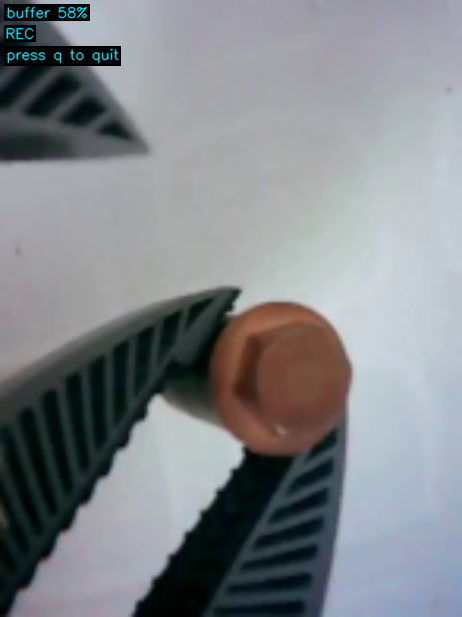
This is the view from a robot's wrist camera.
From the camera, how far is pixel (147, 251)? about 23.2 centimeters
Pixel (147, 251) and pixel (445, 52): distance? about 20.0 centimeters
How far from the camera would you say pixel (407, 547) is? about 20.6 centimeters
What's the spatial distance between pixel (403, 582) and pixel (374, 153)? about 21.4 centimeters
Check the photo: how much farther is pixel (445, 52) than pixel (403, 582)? about 4.0 centimeters
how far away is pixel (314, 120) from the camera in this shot about 23.9 centimeters
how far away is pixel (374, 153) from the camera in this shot about 23.5 centimeters
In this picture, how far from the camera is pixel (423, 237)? about 22.7 centimeters
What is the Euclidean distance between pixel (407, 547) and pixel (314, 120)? about 22.2 centimeters
